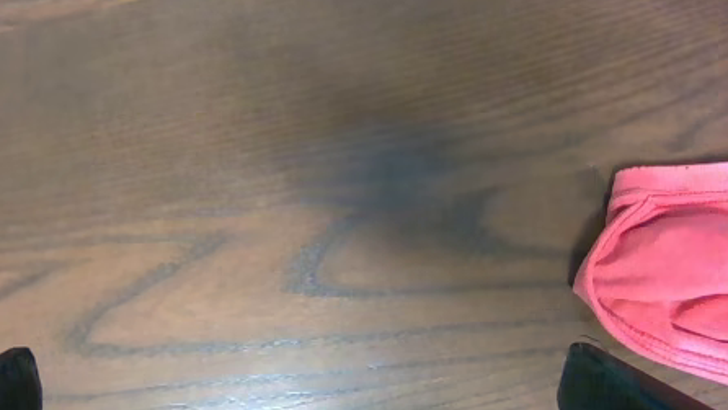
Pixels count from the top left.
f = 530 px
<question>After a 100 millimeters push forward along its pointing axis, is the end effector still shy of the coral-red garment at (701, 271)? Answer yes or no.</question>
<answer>Yes</answer>
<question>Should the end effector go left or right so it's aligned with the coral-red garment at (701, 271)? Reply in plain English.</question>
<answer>Relative to the end effector, the coral-red garment at (701, 271) falls on the right.</answer>
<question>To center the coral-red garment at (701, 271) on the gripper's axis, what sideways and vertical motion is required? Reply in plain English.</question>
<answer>The alignment correction needed for the coral-red garment at (701, 271) in the tool frame is 193 millimeters to the right and 67 millimeters down.</answer>
